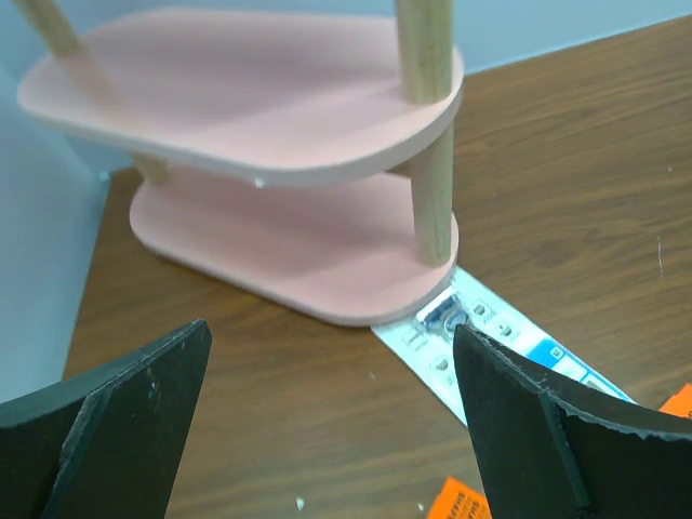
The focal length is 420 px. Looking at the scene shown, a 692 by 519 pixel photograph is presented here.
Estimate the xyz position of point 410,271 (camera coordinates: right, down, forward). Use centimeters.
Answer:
(5.1, 0.8, 37.9)

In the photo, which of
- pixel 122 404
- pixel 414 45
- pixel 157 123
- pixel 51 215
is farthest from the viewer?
pixel 51 215

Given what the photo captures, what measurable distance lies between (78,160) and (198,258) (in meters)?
0.293

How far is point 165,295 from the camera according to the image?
1.474 ft

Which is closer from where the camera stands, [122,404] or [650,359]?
[122,404]

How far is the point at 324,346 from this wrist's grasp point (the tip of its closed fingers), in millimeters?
239

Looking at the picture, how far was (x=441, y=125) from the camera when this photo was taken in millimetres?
249

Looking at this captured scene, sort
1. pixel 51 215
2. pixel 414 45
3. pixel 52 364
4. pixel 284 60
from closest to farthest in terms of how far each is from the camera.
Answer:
pixel 414 45 → pixel 284 60 → pixel 52 364 → pixel 51 215

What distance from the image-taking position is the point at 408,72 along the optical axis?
0.239 meters

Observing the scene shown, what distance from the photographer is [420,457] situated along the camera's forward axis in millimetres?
312

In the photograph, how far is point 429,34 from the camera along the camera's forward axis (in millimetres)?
217

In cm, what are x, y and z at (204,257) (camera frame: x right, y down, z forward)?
(-15.5, -0.5, 44.0)

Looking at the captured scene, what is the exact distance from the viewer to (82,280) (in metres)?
0.516

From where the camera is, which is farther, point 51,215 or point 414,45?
point 51,215

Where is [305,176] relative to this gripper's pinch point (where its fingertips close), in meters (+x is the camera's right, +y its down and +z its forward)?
(-0.018, -0.073, 0.088)

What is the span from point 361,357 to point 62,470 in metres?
0.305

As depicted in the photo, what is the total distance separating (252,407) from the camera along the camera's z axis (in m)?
0.358

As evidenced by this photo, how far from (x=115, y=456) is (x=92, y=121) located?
301mm

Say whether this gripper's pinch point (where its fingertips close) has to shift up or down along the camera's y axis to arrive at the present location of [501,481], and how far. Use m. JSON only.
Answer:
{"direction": "down", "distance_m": 0.029}

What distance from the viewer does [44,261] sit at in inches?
18.48

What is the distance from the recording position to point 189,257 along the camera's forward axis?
17.52 inches

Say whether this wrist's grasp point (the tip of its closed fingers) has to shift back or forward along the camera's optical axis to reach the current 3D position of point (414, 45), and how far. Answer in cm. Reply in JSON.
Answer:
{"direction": "forward", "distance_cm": 7.6}

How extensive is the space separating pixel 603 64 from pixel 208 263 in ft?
1.864

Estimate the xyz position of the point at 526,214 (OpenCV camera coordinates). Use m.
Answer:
(0.178, -0.050, 0.432)

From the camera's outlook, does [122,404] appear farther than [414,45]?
No

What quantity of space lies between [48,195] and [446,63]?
1.631 ft

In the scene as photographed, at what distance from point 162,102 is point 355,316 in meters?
0.224
